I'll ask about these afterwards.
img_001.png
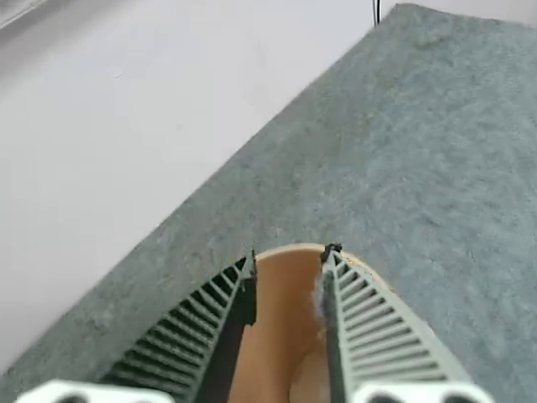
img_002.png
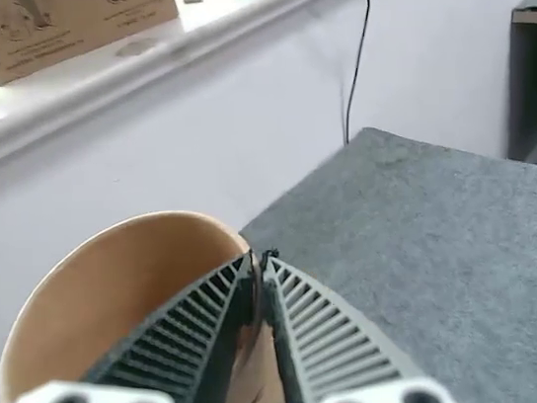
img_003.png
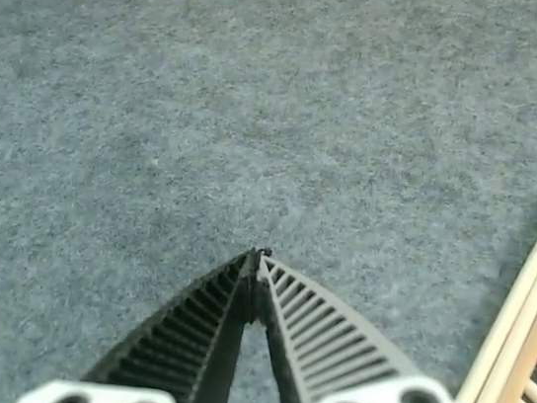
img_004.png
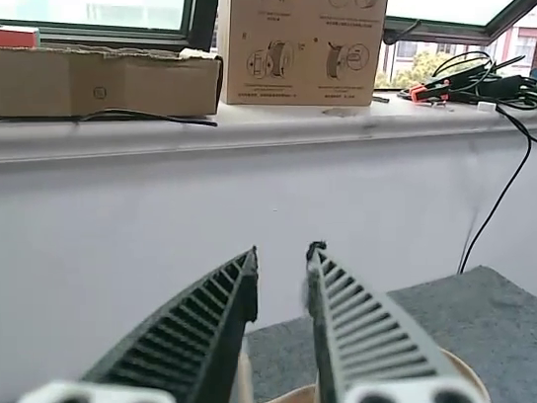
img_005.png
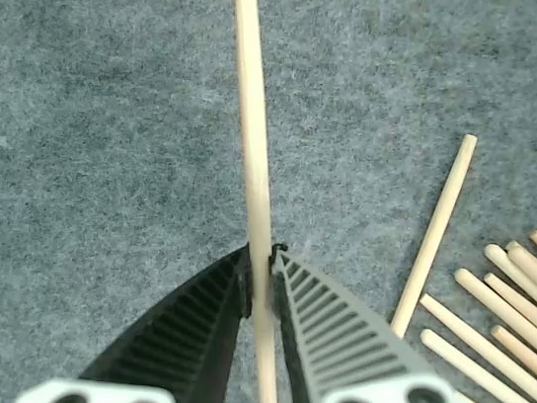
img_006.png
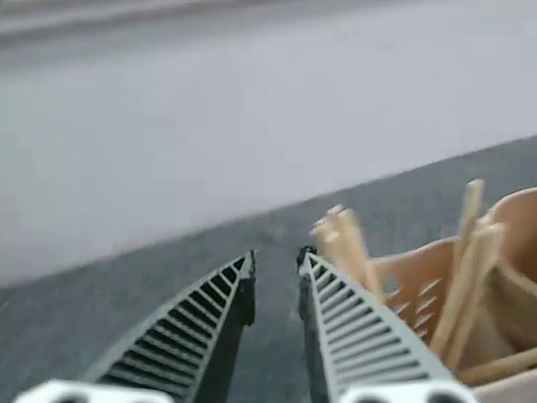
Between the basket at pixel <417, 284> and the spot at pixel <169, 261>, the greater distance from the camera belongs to the spot at pixel <169, 261>.
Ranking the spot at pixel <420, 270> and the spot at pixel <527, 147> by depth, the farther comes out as the spot at pixel <527, 147>.
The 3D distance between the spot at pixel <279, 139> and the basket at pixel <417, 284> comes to 255 millimeters.
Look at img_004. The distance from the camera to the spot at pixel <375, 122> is 489 millimeters.
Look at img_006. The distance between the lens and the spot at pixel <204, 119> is 415 millimeters.
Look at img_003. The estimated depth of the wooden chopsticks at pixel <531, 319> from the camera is 162 millimeters.
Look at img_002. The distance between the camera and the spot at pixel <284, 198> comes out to 623 millimeters.
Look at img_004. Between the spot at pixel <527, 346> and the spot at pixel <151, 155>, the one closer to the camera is the spot at pixel <151, 155>.
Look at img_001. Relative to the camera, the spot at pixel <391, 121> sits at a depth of 472 millimeters.
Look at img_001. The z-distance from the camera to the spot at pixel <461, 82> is 477 millimeters.
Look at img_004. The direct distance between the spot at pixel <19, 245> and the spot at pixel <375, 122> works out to 370 millimeters.
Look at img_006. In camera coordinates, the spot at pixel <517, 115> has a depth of 554 millimeters.
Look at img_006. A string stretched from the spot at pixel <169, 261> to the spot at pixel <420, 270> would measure 292 millimeters.
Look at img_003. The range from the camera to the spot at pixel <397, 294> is 180 millimeters.
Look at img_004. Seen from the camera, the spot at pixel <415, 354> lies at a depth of 90 millimeters.
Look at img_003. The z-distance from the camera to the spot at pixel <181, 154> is 229 millimeters.
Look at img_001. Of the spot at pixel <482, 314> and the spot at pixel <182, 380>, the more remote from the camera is the spot at pixel <482, 314>.
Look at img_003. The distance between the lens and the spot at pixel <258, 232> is 201 millimeters.
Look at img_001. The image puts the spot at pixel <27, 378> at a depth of 403 millimeters.
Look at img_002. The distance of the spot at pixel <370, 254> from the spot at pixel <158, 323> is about 426 millimeters.
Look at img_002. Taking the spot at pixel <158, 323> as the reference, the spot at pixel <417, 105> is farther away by 701 millimeters.
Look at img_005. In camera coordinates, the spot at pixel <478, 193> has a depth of 163 millimeters.
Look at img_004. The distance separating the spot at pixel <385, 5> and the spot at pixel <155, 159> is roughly 307 millimeters.
